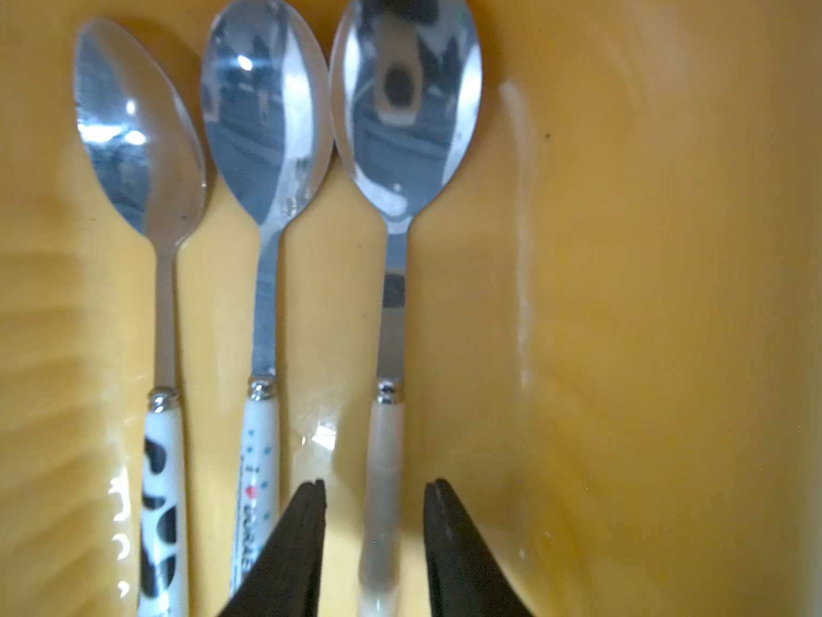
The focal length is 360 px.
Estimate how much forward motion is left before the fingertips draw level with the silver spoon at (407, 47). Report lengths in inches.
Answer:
The silver spoon at (407, 47): 1.3 in.
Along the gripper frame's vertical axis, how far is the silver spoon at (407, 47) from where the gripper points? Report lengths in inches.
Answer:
It's 3.8 in up.
